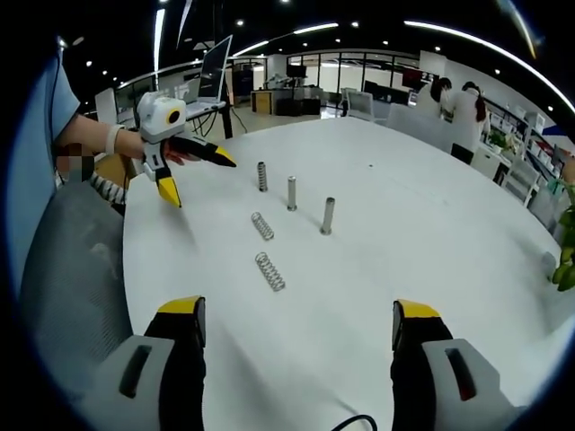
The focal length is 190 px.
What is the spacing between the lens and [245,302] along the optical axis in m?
0.196

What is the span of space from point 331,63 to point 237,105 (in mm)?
3306

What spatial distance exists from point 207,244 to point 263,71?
6672mm

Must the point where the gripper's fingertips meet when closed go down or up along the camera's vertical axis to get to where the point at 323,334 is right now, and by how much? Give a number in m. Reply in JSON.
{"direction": "down", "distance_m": 0.055}

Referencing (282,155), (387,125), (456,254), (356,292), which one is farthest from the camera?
(387,125)

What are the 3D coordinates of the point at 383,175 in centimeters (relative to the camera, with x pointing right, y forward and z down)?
(22.0, 42.9, -11.2)

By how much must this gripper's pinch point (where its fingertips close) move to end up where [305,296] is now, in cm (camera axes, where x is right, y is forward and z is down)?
(0.8, 7.8, 2.4)

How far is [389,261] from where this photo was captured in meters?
0.237

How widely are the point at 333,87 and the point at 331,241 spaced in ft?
20.745

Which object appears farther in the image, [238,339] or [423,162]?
[423,162]

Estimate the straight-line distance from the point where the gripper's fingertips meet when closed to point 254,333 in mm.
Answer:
83

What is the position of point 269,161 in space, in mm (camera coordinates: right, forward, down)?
(-66, 477, -155)

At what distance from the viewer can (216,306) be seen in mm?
189

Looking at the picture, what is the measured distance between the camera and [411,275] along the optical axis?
21.7 cm

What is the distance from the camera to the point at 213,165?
46.8cm

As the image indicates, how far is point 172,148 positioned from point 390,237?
40.8 centimetres

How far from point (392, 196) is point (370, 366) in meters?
0.324

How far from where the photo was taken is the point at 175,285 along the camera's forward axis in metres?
0.204

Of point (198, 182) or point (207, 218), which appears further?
point (198, 182)

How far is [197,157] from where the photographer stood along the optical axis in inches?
12.39

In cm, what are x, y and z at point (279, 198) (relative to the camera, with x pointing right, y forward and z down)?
(-2.7, 34.5, -4.0)

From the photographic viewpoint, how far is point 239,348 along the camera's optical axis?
0.154 metres

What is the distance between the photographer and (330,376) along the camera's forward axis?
0.133 m

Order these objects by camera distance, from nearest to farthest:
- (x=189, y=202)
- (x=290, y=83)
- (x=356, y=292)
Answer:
1. (x=356, y=292)
2. (x=189, y=202)
3. (x=290, y=83)

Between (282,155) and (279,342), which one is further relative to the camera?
(282,155)

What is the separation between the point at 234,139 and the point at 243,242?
523 millimetres

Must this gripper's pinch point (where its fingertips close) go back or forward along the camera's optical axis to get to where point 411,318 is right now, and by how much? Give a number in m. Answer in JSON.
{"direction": "back", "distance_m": 0.051}
